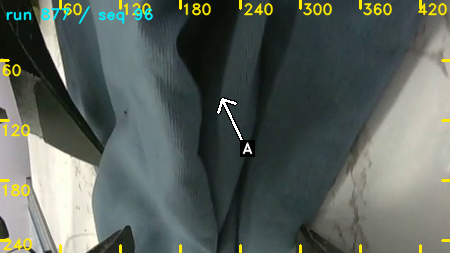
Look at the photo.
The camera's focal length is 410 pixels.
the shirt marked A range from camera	12.6 centimeters.
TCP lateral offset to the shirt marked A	Right: 0.3 centimeters.
